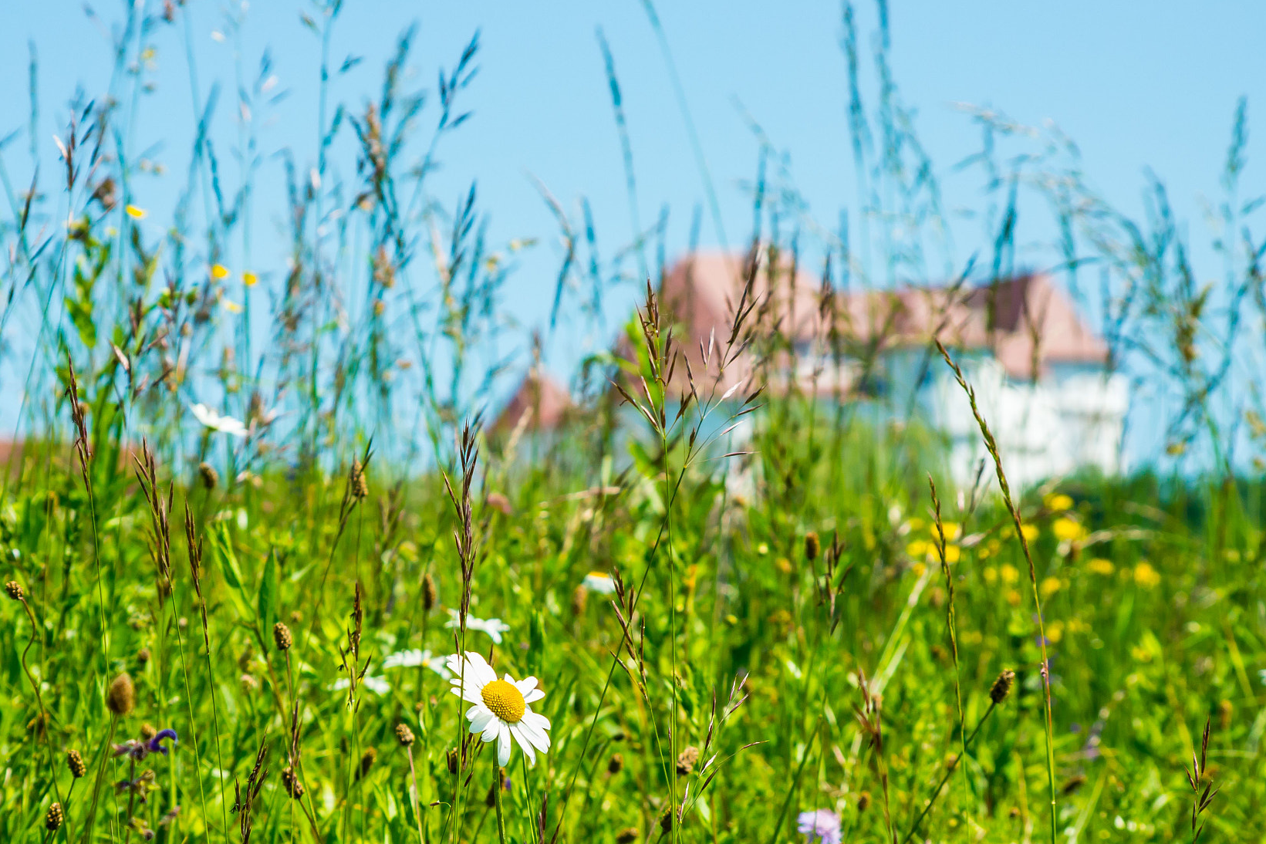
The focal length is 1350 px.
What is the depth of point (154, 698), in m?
0.636
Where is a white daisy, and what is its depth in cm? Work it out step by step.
Pixel: (500, 707)
Endpoints: (452, 656), (539, 751)
Apparent size = √((539 − 452)² + (751 − 656)²) = 129 px
Physical size ≈ 4.8 cm
Distance from the camera = focal length × physical size ÷ apparent size = 1350 × 4.8 ÷ 129 = 50.2 cm
